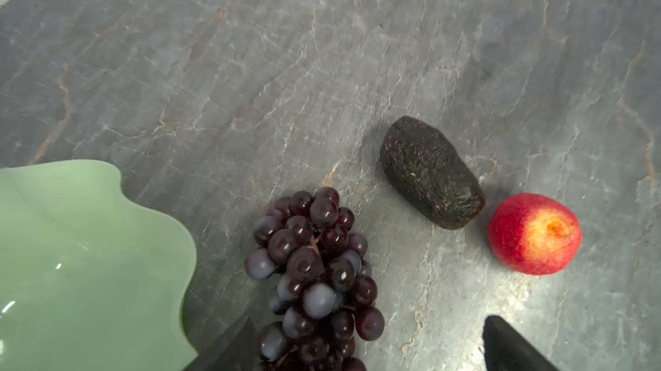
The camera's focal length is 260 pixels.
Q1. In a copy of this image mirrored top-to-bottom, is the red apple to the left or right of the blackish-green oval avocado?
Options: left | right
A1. right

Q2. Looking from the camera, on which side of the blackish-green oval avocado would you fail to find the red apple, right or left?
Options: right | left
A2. left

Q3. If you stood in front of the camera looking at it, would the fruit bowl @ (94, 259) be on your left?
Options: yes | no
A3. no

